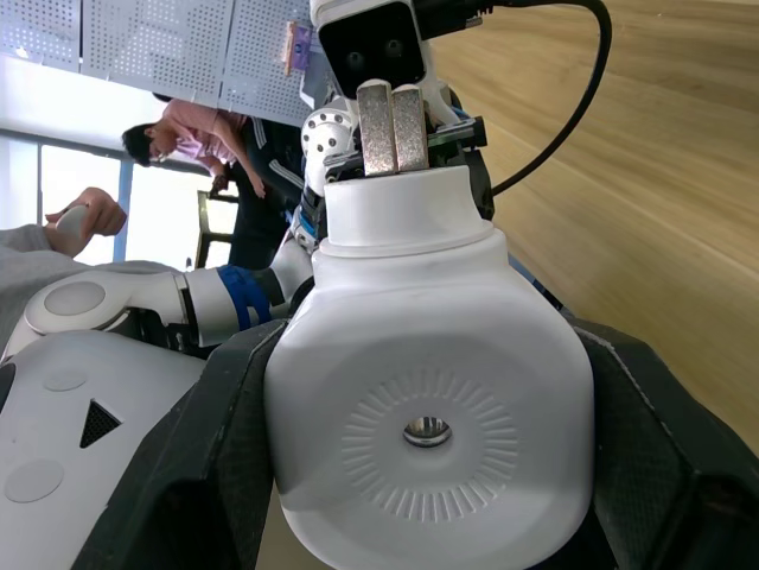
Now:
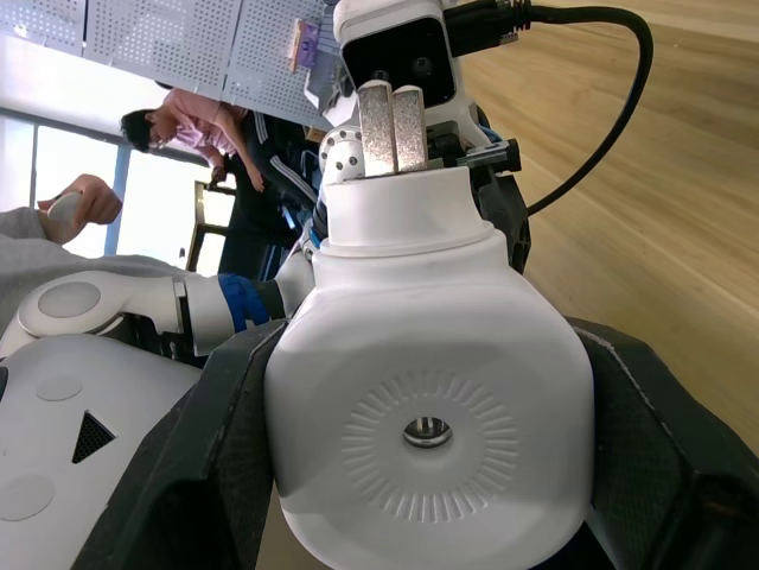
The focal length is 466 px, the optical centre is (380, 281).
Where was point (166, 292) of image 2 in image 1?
[168, 285]
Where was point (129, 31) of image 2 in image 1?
[125, 45]
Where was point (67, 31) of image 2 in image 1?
[63, 49]
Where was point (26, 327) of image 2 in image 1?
[33, 325]
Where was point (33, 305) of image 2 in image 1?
[40, 305]
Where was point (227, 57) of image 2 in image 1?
[221, 64]
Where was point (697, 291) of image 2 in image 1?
[694, 256]
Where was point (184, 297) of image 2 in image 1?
[186, 289]
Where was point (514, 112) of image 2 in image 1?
[504, 95]
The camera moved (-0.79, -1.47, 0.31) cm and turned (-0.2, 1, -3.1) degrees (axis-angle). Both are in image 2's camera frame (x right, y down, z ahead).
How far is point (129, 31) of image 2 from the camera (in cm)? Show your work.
In image 1: (125, 45)
Lens distortion: small
With the camera's turn undone = (125, 45) rotated by (0.2, -1, 3.1) degrees = (127, 27)
Parallax in y = 27 − 31 = -4 px, too small to triangulate
Depth ≈ 128.3 cm
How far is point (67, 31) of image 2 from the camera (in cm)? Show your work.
In image 1: (63, 49)
Lens distortion: small
With the camera's turn undone = (63, 49) rotated by (0.2, -1, 3.1) degrees = (64, 27)
Parallax in y = 27 − 31 = -4 px, too small to triangulate
Depth ≈ 123.3 cm
